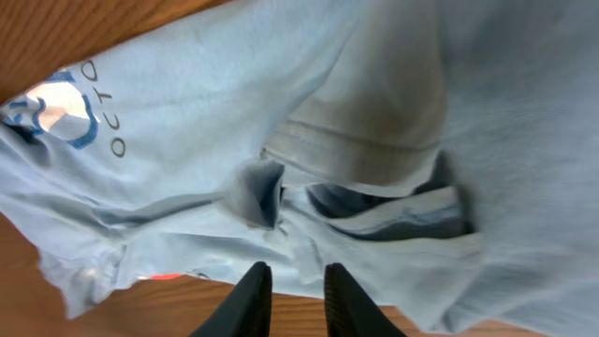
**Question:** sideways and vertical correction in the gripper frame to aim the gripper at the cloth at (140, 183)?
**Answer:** Left 113 mm, down 30 mm.

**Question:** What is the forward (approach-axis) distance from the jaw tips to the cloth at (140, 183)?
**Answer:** 121 mm.

